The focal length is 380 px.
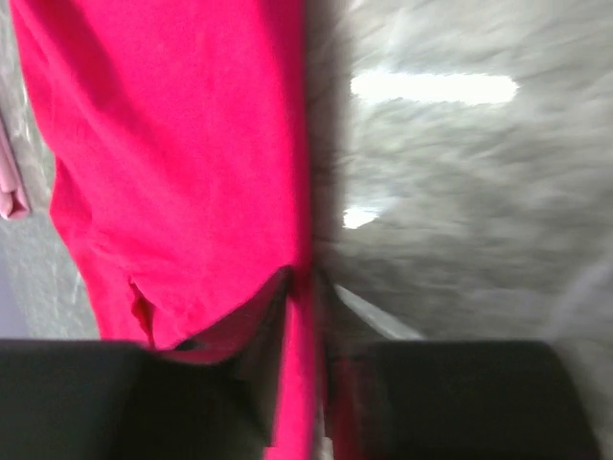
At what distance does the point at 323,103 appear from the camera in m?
0.130

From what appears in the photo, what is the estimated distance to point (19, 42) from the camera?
0.246m

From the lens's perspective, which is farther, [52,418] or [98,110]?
[98,110]

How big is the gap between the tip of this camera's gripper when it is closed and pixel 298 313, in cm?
2.0

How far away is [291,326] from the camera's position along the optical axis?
0.534 ft

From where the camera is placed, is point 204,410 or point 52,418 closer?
point 52,418

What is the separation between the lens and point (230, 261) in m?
0.181

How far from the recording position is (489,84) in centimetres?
9.7

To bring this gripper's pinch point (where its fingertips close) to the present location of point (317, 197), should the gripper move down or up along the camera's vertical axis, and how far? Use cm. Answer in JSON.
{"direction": "up", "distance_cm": 3.0}

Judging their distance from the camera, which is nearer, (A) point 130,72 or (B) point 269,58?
(B) point 269,58

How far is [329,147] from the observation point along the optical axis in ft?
0.440

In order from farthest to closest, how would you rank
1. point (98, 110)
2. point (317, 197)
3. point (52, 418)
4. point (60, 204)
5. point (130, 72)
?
point (60, 204), point (98, 110), point (130, 72), point (317, 197), point (52, 418)

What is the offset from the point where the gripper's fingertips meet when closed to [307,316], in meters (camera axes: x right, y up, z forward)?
(0.003, -0.019, 0.010)

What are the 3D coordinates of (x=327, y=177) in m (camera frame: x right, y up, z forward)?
(0.005, 0.019, 0.139)

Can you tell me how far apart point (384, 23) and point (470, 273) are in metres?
0.079

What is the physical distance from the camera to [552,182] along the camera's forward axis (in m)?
0.095

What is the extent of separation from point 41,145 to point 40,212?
97mm

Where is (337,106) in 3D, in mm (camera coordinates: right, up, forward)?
(8, 41, 127)

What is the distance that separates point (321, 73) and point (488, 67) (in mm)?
54

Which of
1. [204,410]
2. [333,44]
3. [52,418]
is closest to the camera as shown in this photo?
[52,418]

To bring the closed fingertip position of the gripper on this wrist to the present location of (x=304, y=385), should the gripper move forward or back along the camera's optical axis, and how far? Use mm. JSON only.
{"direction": "forward", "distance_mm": 24}

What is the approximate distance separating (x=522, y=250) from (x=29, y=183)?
44.5 centimetres

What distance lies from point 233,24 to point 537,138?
106 mm

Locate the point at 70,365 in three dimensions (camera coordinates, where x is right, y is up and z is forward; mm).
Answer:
(-21, -12, 33)

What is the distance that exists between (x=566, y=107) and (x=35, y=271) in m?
0.581

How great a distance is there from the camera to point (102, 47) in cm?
19.2

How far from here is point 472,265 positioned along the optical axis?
4.54 inches
